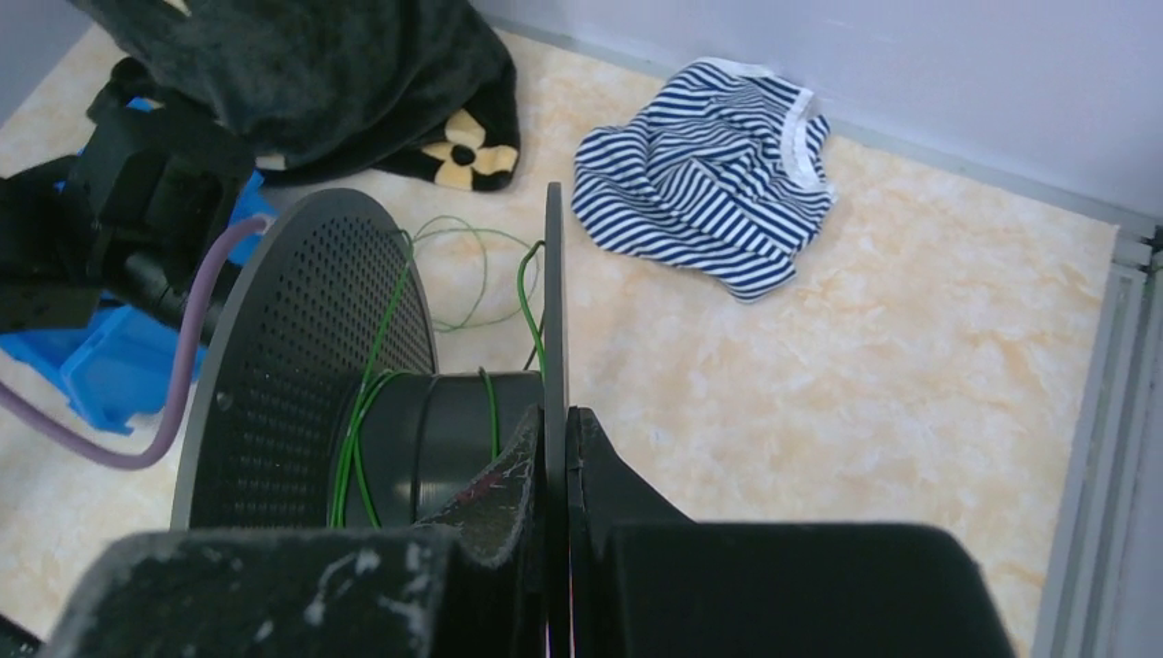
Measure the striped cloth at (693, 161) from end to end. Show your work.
Physical span ≈ 21.9 cm
Opposite edges: (602, 127), (827, 212)
Apparent span = √((827 - 602)² + (212 - 127)²) = 241 px
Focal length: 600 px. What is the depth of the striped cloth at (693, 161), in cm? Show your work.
Distance = focal length · physical span / apparent span = 600 · 21.9 / 241 = 54.5 cm
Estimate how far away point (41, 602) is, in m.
0.486
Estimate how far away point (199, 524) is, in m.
0.105
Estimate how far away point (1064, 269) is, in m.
0.525
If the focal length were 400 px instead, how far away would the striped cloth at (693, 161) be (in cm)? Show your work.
Distance = focal length · physical span / apparent span = 400 · 21.9 / 241 = 36.3 cm
